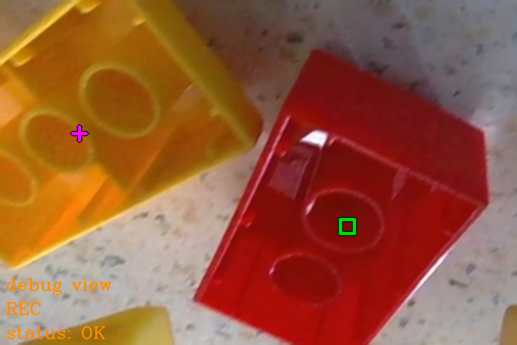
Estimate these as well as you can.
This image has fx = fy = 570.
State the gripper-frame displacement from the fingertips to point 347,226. right by 0.002 m, up by 0.018 m, forward by 0.005 m
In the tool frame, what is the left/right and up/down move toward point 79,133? left by 0.042 m, up by 0.030 m
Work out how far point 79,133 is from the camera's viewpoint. 0.092 m
